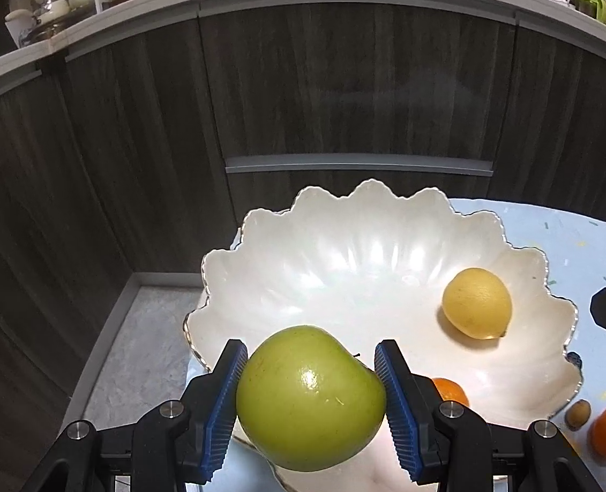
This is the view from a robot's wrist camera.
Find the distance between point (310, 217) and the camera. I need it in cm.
~30.8 cm.
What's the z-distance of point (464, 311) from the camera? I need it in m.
~0.225 m.
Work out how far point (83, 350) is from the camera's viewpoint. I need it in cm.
~67.9 cm.
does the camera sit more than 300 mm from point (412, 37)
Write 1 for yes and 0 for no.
1
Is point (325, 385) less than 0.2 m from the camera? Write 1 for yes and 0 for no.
1
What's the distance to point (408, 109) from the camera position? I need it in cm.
~57.2 cm.
